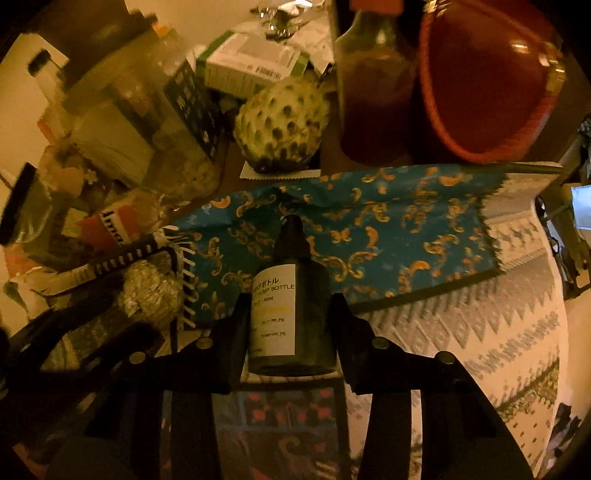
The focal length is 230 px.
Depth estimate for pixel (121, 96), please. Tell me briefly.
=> The camera is 10 centimeters from pixel (121, 96).
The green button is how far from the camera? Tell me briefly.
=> I can't find the green button in this picture.
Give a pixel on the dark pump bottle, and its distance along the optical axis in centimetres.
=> (291, 314), 9 centimeters
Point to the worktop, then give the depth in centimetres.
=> (461, 332), 11 centimeters
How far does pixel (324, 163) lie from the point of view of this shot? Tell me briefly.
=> 18 centimeters or so.
